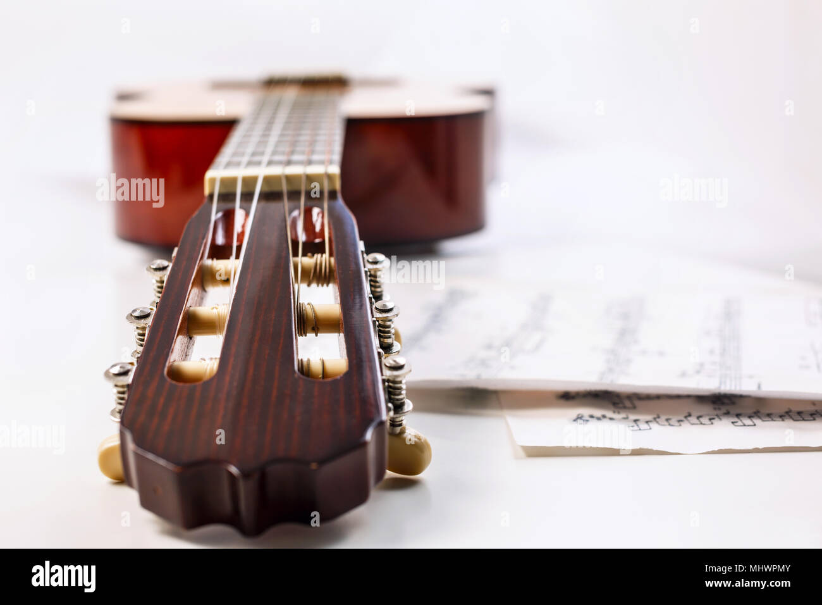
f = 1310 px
1. What is the true 3D distance from the guitar body located at x=377, y=167 to the classical guitar located at x=273, y=328?
1) 18.2 in 2) 34.3 in
1
2. In this picture, how far from the camera is point x=425, y=233?
1) 146.6 in 2) 74.0 in 3) 18.8 in 4) 37.3 in
4
3. How far does the camera sit from the guitar body located at x=377, y=167?
1) 36.2 in 2) 17.5 in
1
4. Is the distance from the camera to the classical guitar located at x=273, y=328 smaller than the distance from the camera to point x=11, y=419?
1) No 2) Yes
2
5. How far is point x=313, y=401 from point x=453, y=123?
1) 30.9 in 2) 21.0 in
2
6. Which one is more distant from the lens: point x=313, y=401 or point x=453, y=123?
1) point x=453, y=123 2) point x=313, y=401
1
7. I'm wondering how far point x=11, y=419 is from point x=425, y=233.
1) 10.0 in 2) 5.9 in 3) 16.9 in 4) 3.5 in
3
